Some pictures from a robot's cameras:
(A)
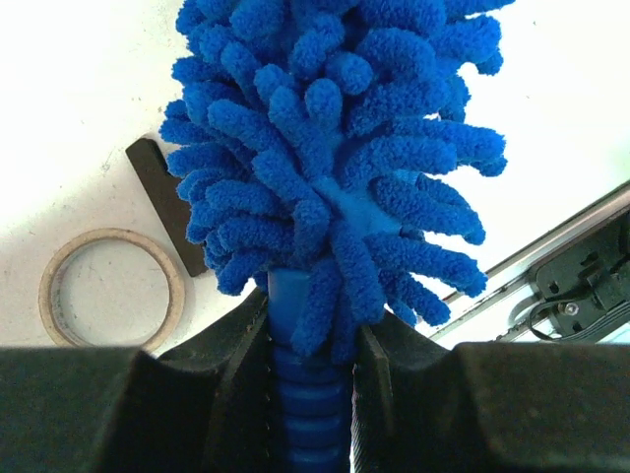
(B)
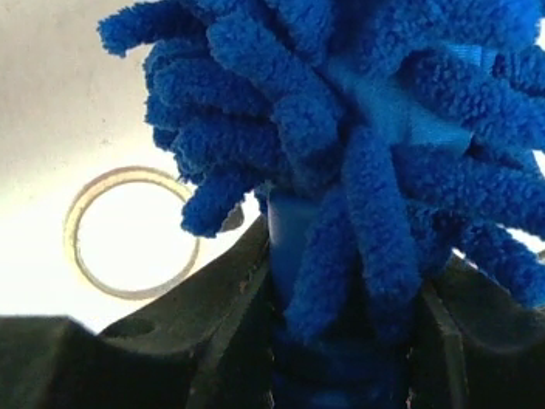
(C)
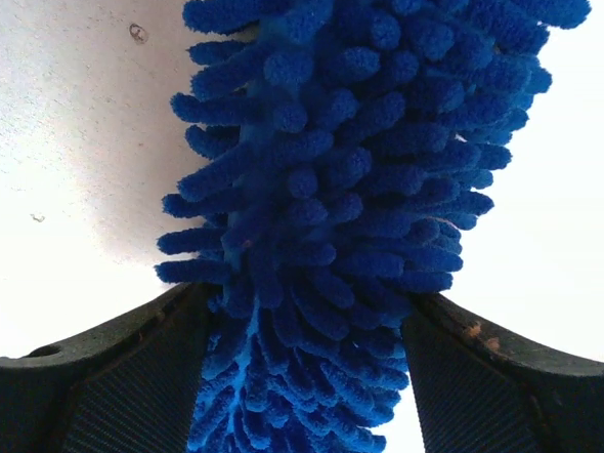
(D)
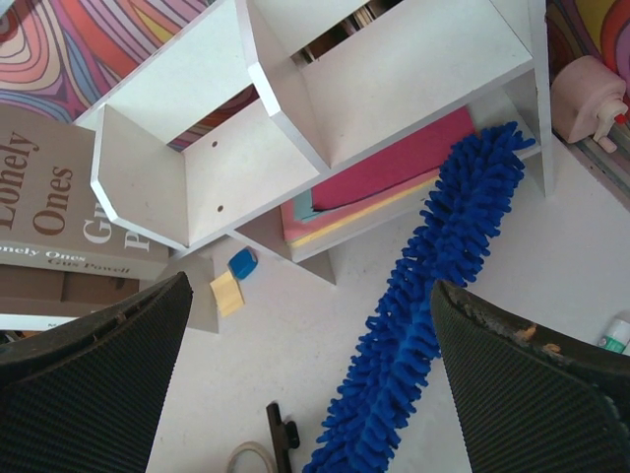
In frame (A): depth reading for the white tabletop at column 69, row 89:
27 cm
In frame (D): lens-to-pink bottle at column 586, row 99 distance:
45 cm
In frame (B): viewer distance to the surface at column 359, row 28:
9 cm
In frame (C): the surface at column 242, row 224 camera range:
10 cm
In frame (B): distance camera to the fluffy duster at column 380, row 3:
8 cm
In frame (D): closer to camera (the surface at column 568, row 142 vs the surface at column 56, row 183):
The surface at column 56, row 183
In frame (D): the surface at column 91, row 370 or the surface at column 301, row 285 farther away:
The surface at column 301, row 285
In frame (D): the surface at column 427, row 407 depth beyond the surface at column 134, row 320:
38 cm
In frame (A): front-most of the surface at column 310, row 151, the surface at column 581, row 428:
The surface at column 581, row 428
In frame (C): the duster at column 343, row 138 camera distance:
10 cm
